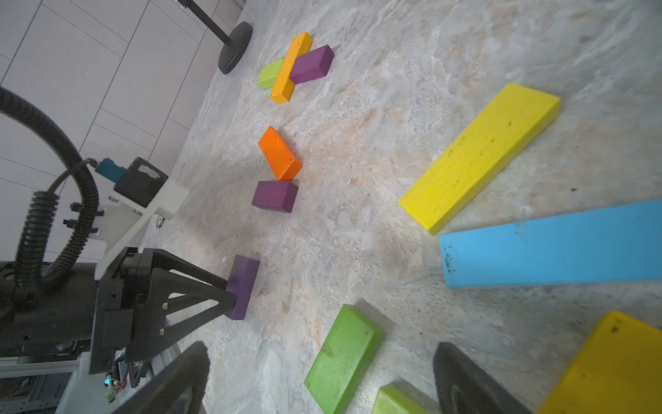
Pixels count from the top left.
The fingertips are 7.5 centimetres off the table.
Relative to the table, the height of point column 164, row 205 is 10.6 centimetres.
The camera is 16.0 centimetres above the table.
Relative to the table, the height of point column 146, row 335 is 8.5 centimetres.
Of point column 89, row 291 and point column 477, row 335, point column 477, row 335 is lower.
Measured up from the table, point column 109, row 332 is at 11.0 centimetres.
